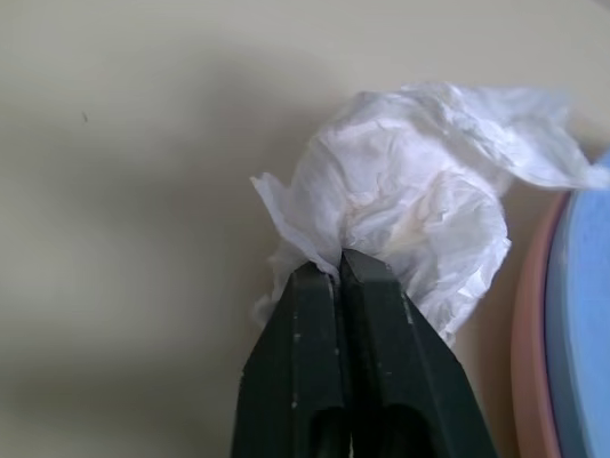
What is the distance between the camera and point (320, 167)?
0.10 meters

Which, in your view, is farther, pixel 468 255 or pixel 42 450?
pixel 468 255

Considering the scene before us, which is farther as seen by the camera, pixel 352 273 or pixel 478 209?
pixel 478 209

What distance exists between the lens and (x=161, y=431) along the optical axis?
8.2 centimetres

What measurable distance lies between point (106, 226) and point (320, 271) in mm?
50

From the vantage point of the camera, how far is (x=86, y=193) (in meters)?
0.10

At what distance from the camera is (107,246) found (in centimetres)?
9.8

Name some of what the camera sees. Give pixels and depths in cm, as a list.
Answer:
- crumpled white tissue (412,218): 10.2 cm
- pink plate (527,372): 10.1 cm

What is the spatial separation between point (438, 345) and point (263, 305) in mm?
44

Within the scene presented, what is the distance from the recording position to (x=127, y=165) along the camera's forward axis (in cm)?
11.0

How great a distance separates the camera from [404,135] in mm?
104

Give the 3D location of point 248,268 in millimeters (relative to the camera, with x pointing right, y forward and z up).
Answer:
(-13, 105, -9)

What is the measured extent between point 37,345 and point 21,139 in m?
0.05

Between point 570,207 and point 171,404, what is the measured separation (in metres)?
0.11

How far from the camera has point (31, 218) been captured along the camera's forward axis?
9.5cm

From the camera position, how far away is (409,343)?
64 millimetres

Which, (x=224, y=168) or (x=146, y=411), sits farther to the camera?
(x=224, y=168)

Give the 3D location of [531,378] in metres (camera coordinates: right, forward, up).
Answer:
(0.050, 0.099, -0.033)
